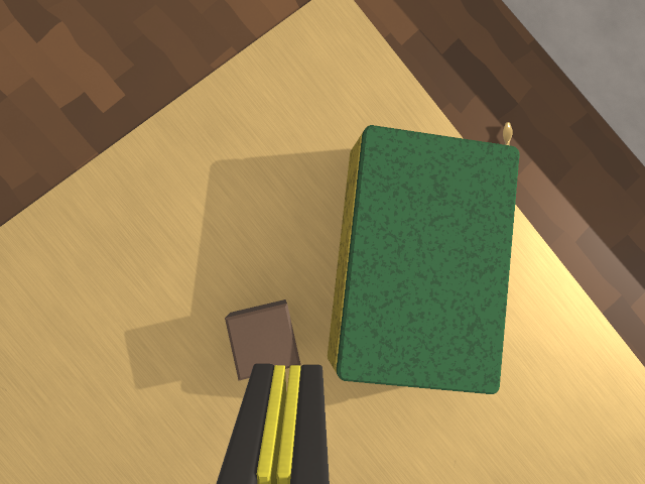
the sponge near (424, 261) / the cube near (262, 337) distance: 72 millimeters.
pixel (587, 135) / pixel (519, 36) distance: 62 millimeters.
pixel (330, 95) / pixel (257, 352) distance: 125 millimeters.
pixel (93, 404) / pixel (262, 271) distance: 94 millimeters.
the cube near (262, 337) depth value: 185 millimeters.
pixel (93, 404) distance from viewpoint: 201 millimeters.
